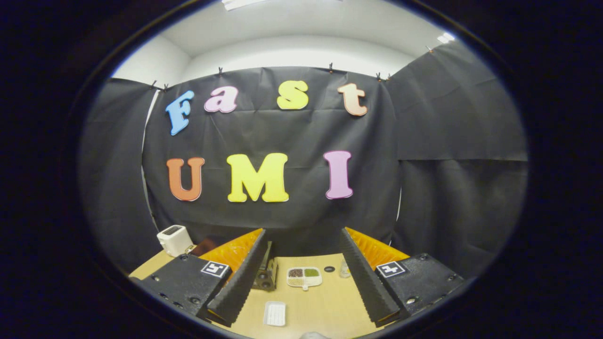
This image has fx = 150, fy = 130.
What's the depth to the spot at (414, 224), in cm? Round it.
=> 66
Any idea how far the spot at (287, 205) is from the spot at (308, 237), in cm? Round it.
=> 26
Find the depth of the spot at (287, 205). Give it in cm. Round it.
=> 82
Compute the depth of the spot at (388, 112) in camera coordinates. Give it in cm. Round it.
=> 85
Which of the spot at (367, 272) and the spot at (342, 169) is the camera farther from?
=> spot at (342, 169)
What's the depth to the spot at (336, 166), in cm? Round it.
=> 82
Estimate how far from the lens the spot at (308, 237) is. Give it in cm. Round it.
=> 82
